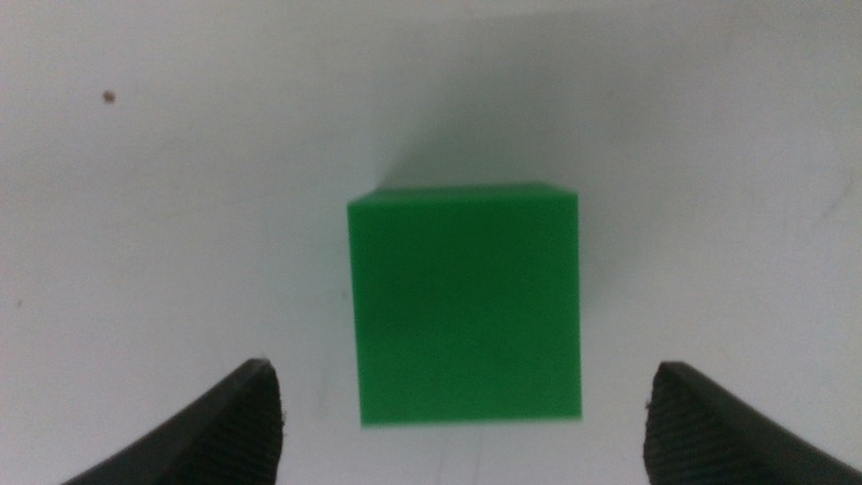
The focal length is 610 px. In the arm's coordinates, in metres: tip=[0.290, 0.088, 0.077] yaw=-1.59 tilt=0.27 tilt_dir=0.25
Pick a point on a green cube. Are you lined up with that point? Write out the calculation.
Green cube: pixel (463, 309)
Spot straight below the gripper: (466, 371)
Error right in the picture ≈ -0.001 m
Error up in the picture ≈ 0.014 m
Picture right, in the arm's axes = (cos(yaw), sin(yaw)) = (cos(-1.59), sin(-1.59)) = (-0.019, -1.000)
Picture up, in the arm's axes = (-sin(yaw), cos(yaw)) = (1.000, -0.019)
Move = error right · picture right + error up · picture up = -0.001 · (-0.019, -1.000) + 0.014 · (1.000, -0.019) = (0.014, 0.001) m
Goal = tip + move = (0.290, 0.088) + (0.014, 0.001) = (0.304, 0.089) m
Length of the move = √(0.014² + 0.001²) = 0.014 m
Lined up (within 0.02 m)? 0.014 < 0.02, so yes
